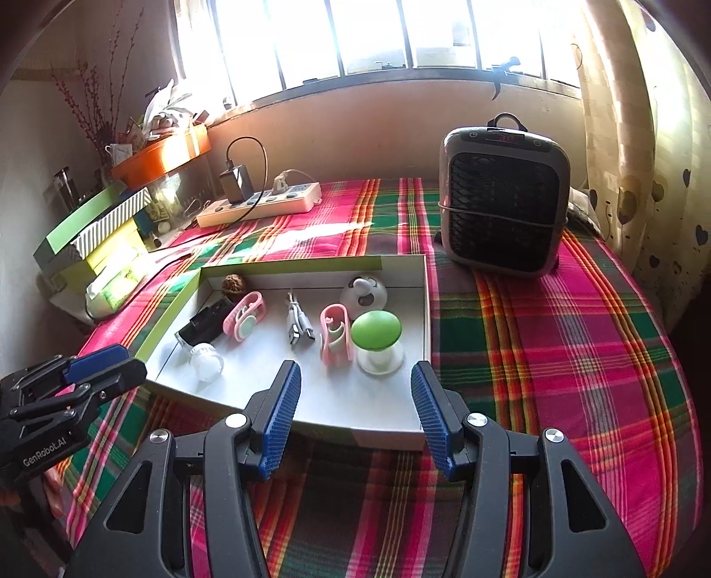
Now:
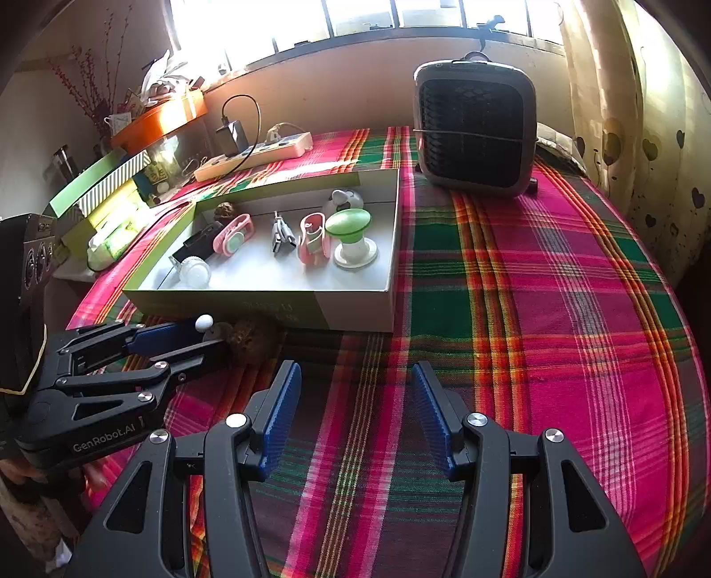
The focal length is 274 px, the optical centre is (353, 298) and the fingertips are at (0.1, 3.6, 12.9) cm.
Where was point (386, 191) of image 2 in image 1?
[409, 277]
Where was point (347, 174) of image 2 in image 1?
[369, 257]
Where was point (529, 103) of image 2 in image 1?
[564, 184]
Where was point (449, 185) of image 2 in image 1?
[472, 266]
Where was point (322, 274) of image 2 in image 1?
[346, 379]
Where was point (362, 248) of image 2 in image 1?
[388, 354]
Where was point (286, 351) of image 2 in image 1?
[315, 467]
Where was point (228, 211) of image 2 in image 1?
[237, 286]
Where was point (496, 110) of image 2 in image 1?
[528, 190]
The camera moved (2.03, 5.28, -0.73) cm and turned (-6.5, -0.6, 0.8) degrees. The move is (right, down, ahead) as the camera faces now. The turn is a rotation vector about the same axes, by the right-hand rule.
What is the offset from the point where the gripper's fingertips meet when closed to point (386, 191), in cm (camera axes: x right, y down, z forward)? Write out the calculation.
In image 1: (409, 277)
Lens distortion: too large to triangulate
Depth by eye ≈ 23.7 cm
Right of the camera ≈ 3.1 cm
Down from the camera ≈ -9.8 cm
From the fingertips = (right, down, depth) − fingertips = (3.1, -9.8, 23.7) − (0.1, 3.6, 12.9) = (3.0, -13.4, 10.8) cm
Between the fingers? no
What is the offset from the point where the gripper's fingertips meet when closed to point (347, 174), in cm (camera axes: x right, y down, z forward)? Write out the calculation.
In image 1: (369, 257)
Lens distortion: too large to triangulate
Depth by eye ≈ 23.1 cm
Right of the camera ≈ -0.5 cm
Down from the camera ≈ -11.2 cm
From the fingertips = (right, down, depth) − fingertips = (-0.5, -11.2, 23.1) − (0.1, 3.6, 12.9) = (-0.6, -14.8, 10.2) cm
Between the fingers? no
